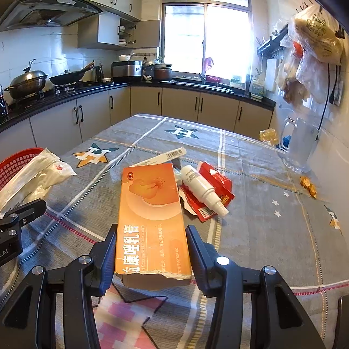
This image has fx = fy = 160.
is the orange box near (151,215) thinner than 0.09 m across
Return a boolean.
True
